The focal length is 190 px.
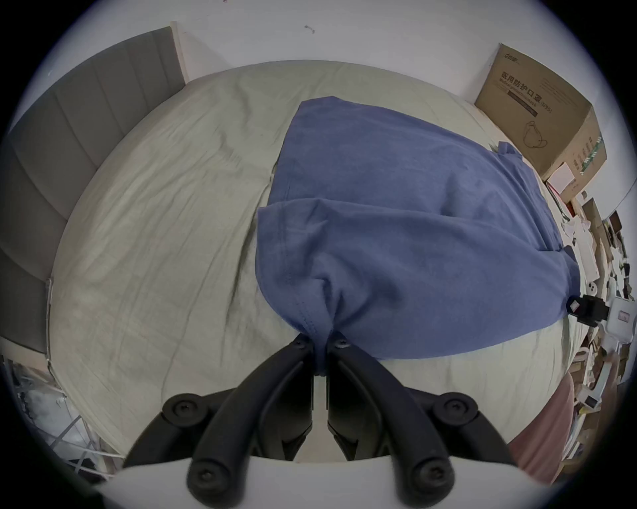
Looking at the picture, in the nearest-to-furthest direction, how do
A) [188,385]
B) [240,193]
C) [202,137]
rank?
[188,385] < [240,193] < [202,137]

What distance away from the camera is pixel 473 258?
0.144 meters

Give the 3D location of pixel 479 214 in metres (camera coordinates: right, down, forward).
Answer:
(0.191, -0.049, 0.168)

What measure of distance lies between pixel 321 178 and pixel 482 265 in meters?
0.185

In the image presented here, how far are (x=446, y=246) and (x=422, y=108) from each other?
40.1 cm

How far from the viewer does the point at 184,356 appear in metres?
0.104

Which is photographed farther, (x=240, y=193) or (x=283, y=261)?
(x=240, y=193)

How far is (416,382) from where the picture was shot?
0.362ft

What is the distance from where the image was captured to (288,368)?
6.9 centimetres

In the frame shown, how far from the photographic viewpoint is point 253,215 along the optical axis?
15.5 cm

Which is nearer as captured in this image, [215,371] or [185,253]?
[215,371]

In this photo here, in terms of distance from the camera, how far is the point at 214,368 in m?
0.104

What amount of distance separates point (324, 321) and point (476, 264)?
158mm

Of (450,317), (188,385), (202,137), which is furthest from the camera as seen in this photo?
(202,137)

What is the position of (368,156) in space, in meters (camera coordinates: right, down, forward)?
(0.057, -0.114, 0.194)

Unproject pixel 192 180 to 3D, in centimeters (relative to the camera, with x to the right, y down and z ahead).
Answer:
(-14.4, -8.5, 17.3)

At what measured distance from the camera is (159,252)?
0.137m

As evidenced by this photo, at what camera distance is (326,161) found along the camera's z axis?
187mm

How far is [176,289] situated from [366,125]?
29.9 centimetres

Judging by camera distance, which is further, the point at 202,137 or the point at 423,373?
the point at 202,137

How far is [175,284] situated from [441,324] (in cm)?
22.0

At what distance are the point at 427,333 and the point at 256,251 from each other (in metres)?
0.146

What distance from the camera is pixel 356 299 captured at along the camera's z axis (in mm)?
126
